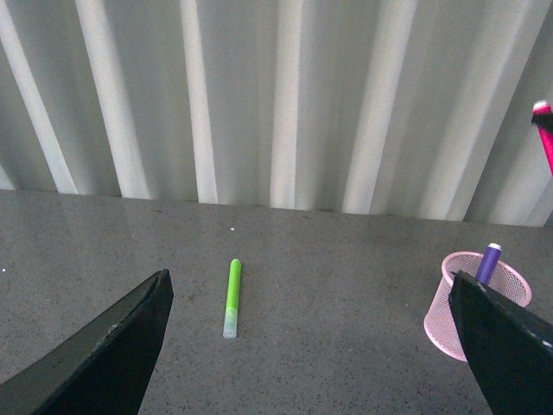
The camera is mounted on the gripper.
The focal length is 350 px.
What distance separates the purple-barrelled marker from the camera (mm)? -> 395 millimeters
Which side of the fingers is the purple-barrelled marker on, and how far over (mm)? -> right by 242 millimeters
